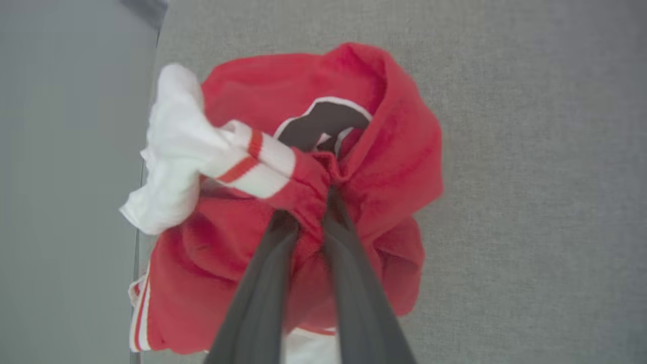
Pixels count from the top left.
farther from lens, the point at <425, 46> or the point at <69, 316>: The point at <69, 316>.
the point at <53, 66> observed depth: 0.345 metres.
more distant: the point at <59, 292> or the point at <450, 304>: The point at <59, 292>.
